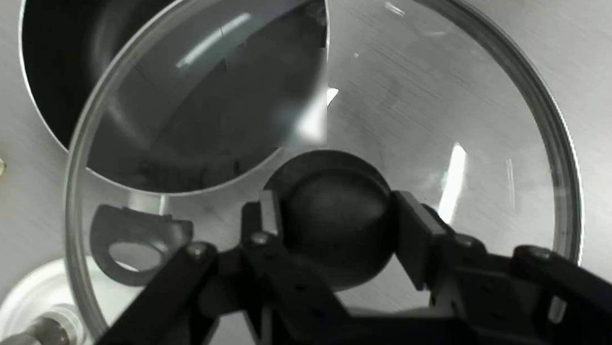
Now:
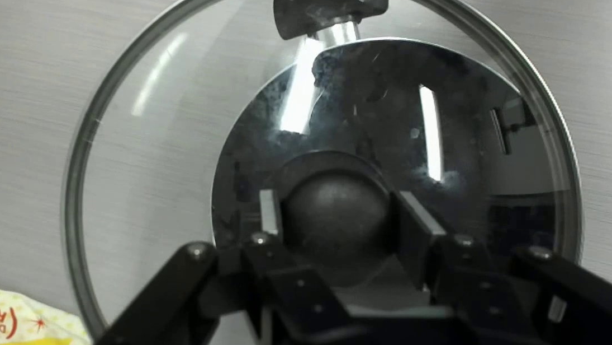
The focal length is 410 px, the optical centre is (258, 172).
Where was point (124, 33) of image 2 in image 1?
out of view
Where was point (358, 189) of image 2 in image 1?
moved
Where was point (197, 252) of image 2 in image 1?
on the gripper
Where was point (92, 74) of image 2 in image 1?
out of view
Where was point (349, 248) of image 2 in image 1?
moved
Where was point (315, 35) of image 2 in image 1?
out of view
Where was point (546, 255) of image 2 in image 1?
on the gripper
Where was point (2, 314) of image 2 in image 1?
out of view
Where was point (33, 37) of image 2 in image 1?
out of view
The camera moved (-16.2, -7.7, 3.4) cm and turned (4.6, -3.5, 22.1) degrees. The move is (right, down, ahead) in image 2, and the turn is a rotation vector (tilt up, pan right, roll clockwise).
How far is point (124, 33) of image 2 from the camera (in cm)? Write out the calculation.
In image 1: out of view, so can't triangulate
Depth by eye ≈ 44.0 cm
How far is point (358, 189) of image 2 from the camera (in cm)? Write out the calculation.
In image 1: it moved, so can't triangulate
Depth by eye ≈ 15.6 cm
